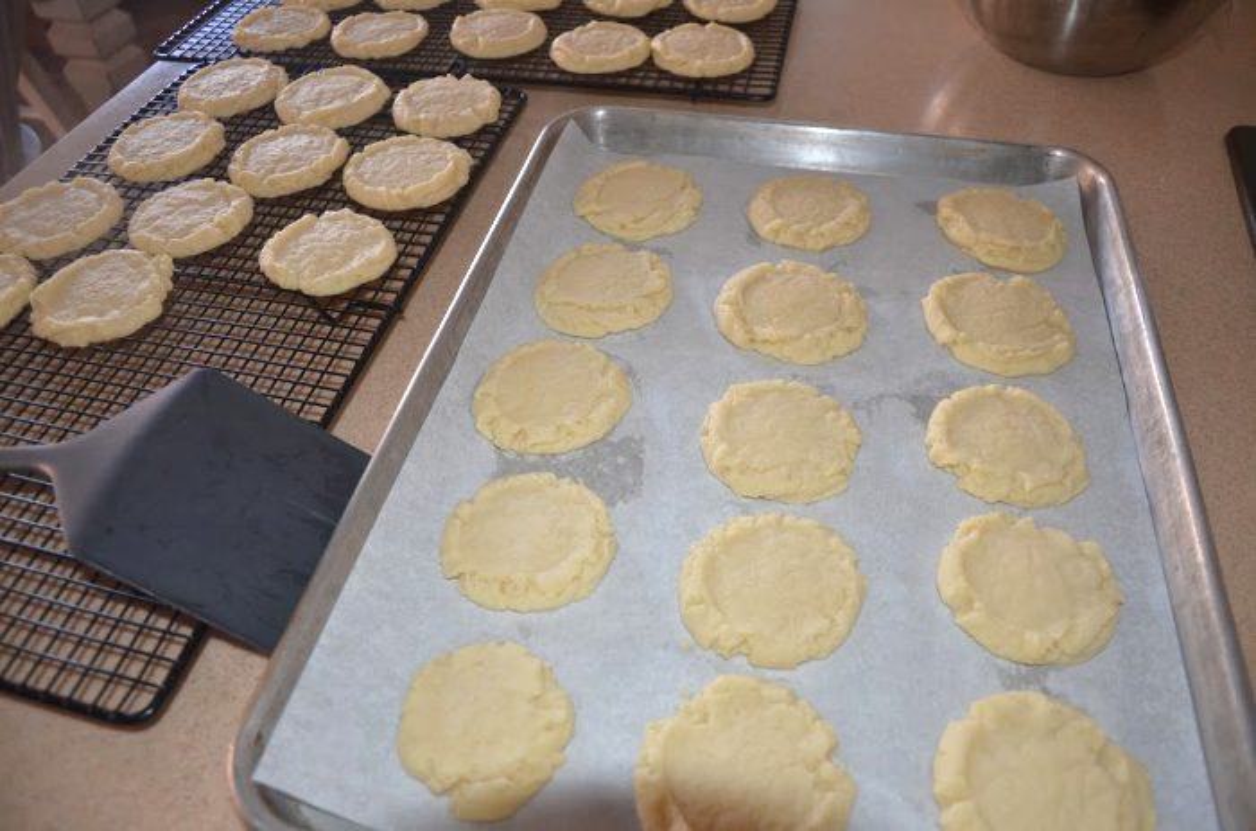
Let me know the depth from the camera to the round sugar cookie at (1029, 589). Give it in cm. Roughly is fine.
39 centimeters.

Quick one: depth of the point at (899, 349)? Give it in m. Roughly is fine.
0.48 meters.

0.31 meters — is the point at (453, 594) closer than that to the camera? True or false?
False.

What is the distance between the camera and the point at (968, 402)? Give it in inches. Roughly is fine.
18 inches.

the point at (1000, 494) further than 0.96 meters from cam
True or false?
False.

